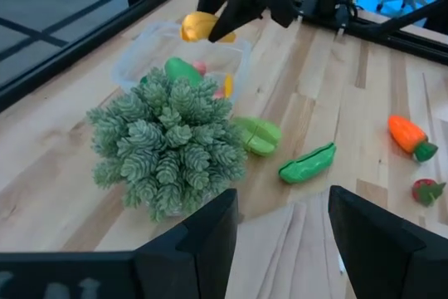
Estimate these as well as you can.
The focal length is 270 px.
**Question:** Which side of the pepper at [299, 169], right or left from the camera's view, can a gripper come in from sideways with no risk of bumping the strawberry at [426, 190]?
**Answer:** left

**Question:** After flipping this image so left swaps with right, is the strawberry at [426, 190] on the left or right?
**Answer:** left

